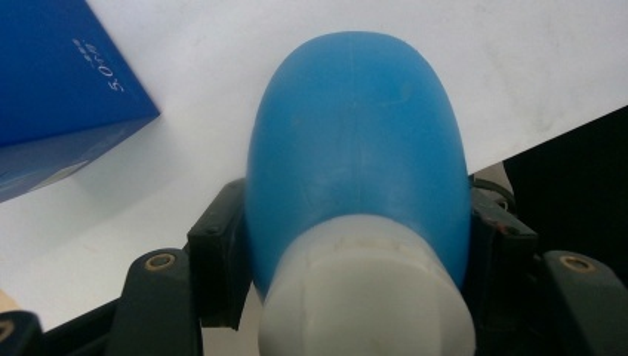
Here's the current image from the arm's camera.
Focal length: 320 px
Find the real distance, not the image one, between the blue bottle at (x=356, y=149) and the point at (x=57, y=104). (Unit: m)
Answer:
~0.136 metres
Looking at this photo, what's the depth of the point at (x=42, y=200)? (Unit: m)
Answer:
That's 0.230 metres.
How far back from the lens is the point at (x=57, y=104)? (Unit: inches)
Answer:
Depth: 5.4 inches.
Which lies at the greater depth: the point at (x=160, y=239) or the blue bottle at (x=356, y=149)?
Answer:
The point at (x=160, y=239) is more distant.
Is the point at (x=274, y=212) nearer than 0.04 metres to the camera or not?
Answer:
No.
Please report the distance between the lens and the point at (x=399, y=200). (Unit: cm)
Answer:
That's 8.0 centimetres.
